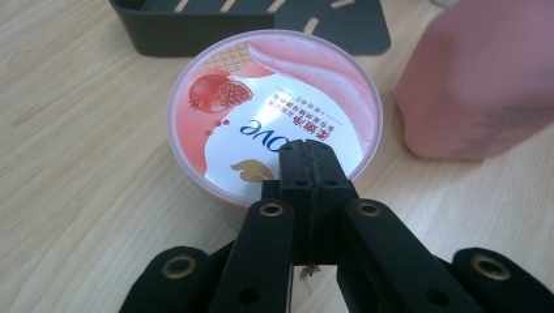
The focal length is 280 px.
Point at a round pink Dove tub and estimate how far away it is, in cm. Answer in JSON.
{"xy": [260, 97], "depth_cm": 12.3}
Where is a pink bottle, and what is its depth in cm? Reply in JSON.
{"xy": [484, 78], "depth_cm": 13.1}
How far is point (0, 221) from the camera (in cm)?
17.5
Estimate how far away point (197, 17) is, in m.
0.201
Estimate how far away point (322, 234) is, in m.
0.082
